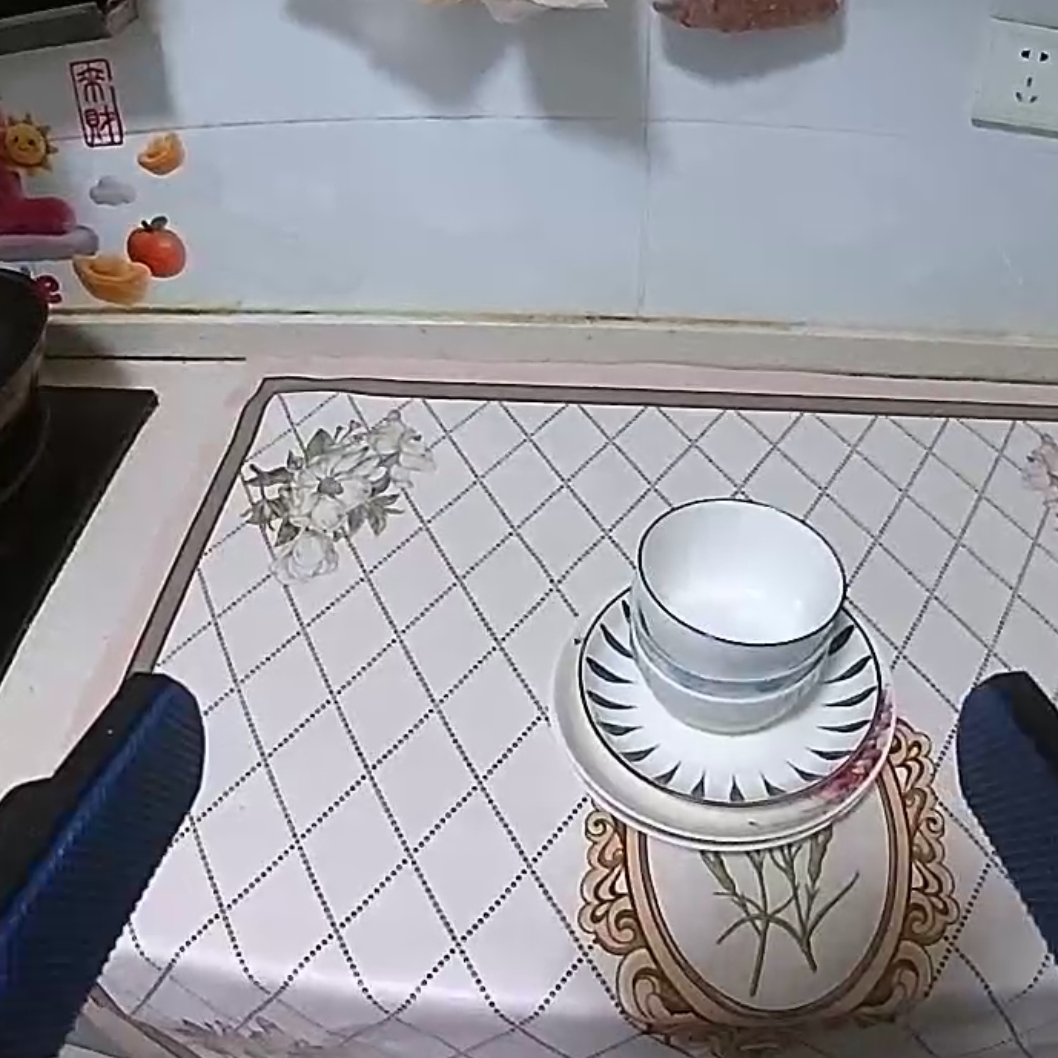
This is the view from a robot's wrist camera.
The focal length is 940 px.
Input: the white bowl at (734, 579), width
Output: ~108 mm
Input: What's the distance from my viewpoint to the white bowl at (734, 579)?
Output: ~518 mm
